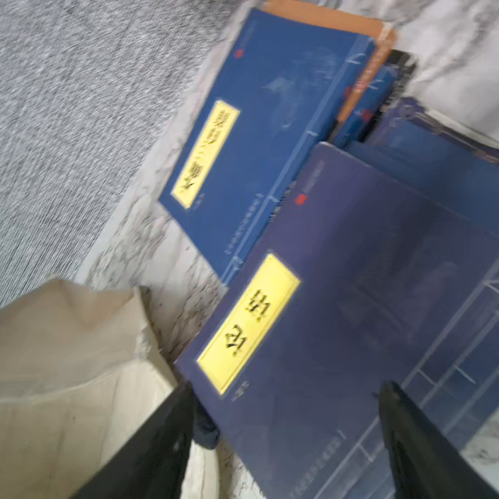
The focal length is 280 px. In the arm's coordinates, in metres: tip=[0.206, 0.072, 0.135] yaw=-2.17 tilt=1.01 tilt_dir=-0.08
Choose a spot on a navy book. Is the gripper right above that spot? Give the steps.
Navy book: pixel (291, 66)
Where the gripper would land: (379, 386)
Error right in the image: about -0.033 m
Error up in the image: about 0.213 m
Image right, in the arm's axes = (cos(yaw), sin(yaw)) = (cos(-2.17), sin(-2.17)) = (-0.564, -0.826)
Image up, in the arm's axes = (-sin(yaw), cos(yaw)) = (0.826, -0.564)
Move = error right * image right + error up * image up = -0.033 * (-0.564, -0.826) + 0.213 * (0.826, -0.564) = (0.195, -0.093) m
New position = tip + move = (0.206, 0.072) + (0.195, -0.093) = (0.401, -0.021) m
Distance to move = sqrt(0.195^2 + (-0.093)^2) = 0.216 m
Lined up (within 0.02 m)? 0.216 >= 0.02, so no
